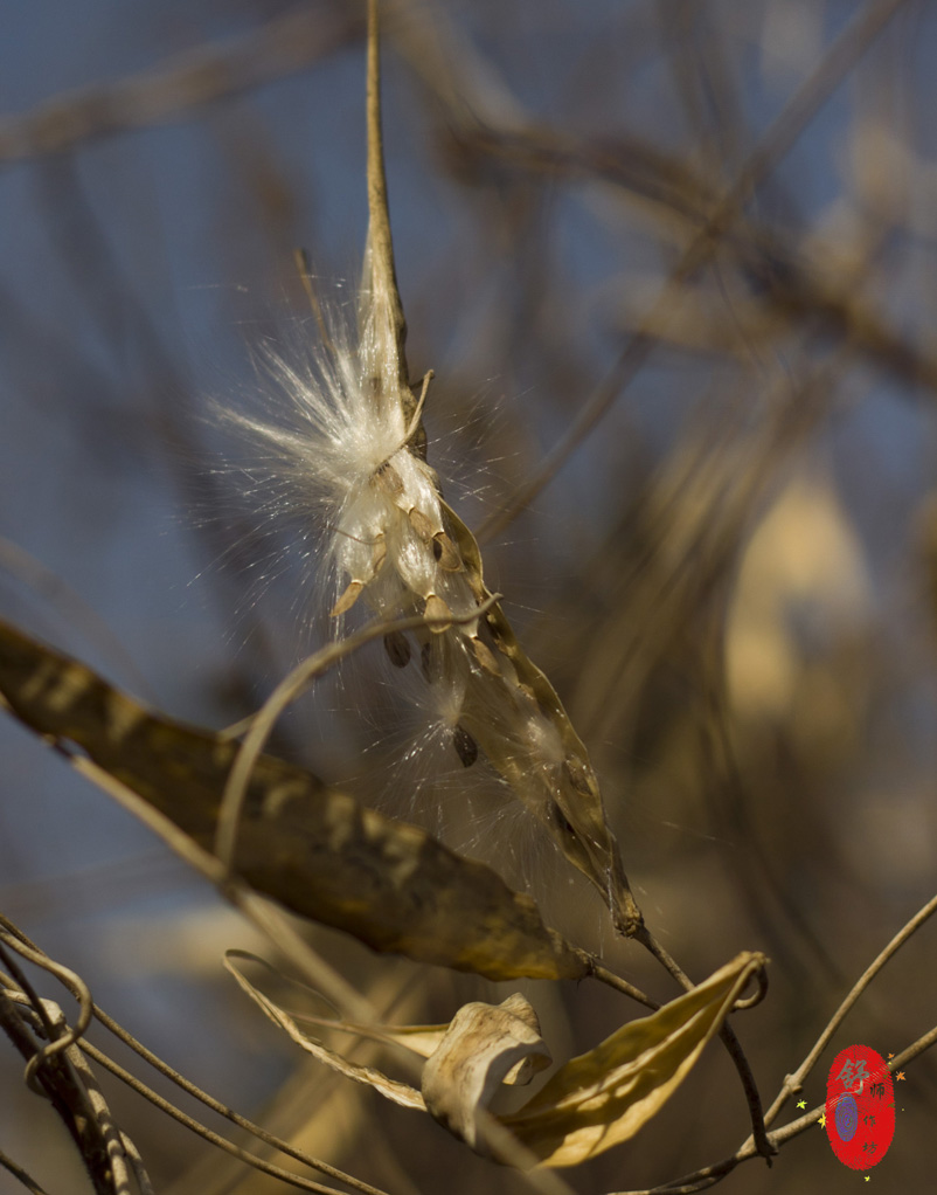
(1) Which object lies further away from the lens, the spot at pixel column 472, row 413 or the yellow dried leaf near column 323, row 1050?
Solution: the spot at pixel column 472, row 413
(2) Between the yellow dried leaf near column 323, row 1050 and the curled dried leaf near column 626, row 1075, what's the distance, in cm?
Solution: roughly 4.0 cm
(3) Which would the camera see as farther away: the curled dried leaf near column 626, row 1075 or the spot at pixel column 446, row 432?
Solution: the spot at pixel column 446, row 432
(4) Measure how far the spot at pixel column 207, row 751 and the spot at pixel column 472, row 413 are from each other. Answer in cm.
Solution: roughly 10.8 cm
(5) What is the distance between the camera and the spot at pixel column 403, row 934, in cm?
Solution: roughly 14.6 cm
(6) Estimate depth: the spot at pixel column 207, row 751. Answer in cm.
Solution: roughly 13.6 cm
